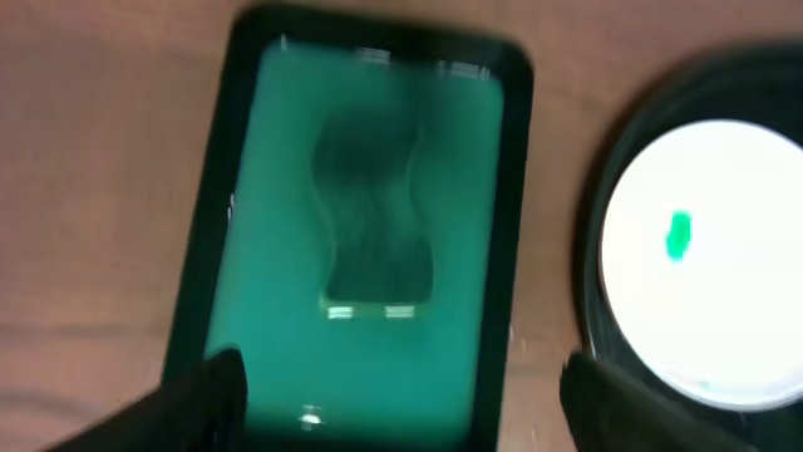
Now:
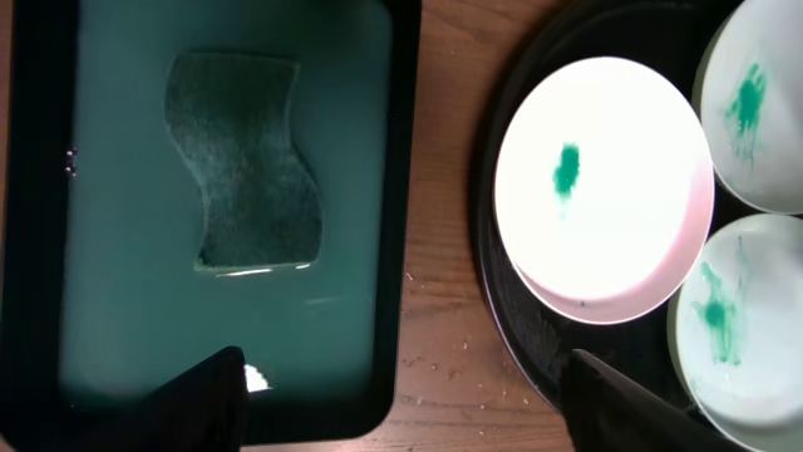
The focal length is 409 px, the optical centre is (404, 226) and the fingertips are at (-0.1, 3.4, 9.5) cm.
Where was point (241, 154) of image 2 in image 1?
[368, 203]
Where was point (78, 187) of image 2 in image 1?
[234, 227]
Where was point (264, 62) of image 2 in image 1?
[393, 125]
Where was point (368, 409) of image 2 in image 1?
out of view
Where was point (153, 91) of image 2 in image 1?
[303, 148]
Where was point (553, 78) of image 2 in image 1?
[665, 140]
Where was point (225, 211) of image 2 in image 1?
[349, 254]
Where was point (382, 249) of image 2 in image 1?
[488, 299]
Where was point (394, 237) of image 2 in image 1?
[501, 289]
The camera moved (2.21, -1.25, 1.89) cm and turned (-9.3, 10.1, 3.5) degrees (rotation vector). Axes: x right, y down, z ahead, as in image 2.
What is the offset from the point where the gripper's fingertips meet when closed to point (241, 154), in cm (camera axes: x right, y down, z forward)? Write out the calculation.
Match in image 1: (368, 203)
Lens distortion: small
Without the rotation = (368, 203) rotated by (9.3, -10.1, -3.5) degrees = (288, 138)
Shift in x = 288 - 241 = 47 px
Pixels from centre = 288 - 404 = -116 px
Depth = (focal length × move right - pixels from centre × move ahead) / shift = (409 × 2.21 - (-116) × 1.89) / 47 = (903.89 - (-219.24)) / 47 = 1123.13 / 47 = 23.9 cm
Right of the camera = (x - centre x) × depth / focal length = (241 - 404) × 23.9 / 409 = -9.5 cm
Down from the camera = (y - centre y) × depth / focal length = (154 - 226) × 23.9 / 409 = -4.2 cm
From the fingertips = (right, down, depth) - fingertips = (-9.5, -4.2, 23.9) - (-0.1, 3.4, 9.5) = (-9.4, -7.6, 14.4) cm
Would the fingertips close on that exact spot? no
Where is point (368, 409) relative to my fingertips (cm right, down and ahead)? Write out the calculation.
Match in image 1: out of view, so can't triangulate
Estimated depth ≈ 25.6 cm
Right of the camera = (x - centre x) × depth / focal length = (368 - 404) × 25.6 / 409 = -2.3 cm
Down from the camera = (y - centre y) × depth / focal length = (409 - 226) × 25.6 / 409 = 11.5 cm
From the fingertips = (right, down, depth) - fingertips = (-2.3, 11.5, 25.6) - (-0.1, 3.4, 9.5) = (-2.2, 8.1, 16.1) cm
Would the fingertips close on that exact spot? no
